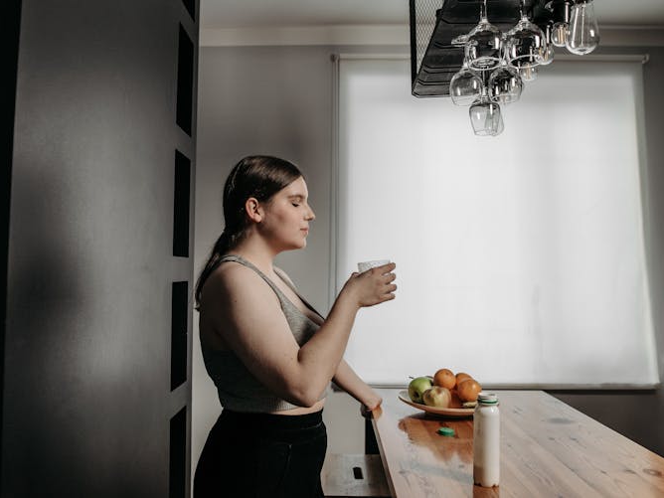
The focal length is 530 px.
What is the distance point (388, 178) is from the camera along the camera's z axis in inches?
117

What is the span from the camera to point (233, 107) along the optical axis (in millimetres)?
3047

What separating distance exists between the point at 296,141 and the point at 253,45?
62cm

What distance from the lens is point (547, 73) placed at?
3.02m

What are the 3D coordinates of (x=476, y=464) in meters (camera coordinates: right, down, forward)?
(0.31, 0.46, 1.13)

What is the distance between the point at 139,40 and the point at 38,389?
79cm

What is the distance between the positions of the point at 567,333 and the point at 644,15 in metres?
1.80

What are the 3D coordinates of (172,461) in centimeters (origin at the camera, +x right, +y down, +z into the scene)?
(-48, 64, 159)

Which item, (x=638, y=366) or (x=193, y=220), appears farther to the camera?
(x=638, y=366)

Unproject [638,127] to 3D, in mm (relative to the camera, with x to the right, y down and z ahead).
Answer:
(1741, -688, 2983)

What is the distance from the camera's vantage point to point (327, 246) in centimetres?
298

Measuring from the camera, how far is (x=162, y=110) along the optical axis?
1.35m

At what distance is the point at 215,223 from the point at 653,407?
266 centimetres

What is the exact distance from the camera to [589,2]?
121 cm

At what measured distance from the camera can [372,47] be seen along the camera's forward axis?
3.06 meters

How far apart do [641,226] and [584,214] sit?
325 mm

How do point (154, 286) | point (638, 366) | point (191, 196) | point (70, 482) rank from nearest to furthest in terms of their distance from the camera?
point (70, 482) → point (154, 286) → point (191, 196) → point (638, 366)

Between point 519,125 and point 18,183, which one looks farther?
point 519,125

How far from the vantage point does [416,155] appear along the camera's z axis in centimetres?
298

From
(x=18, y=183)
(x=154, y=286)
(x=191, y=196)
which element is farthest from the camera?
(x=191, y=196)

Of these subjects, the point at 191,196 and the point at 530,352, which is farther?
the point at 530,352

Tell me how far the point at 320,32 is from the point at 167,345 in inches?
89.3

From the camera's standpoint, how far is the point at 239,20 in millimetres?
2988
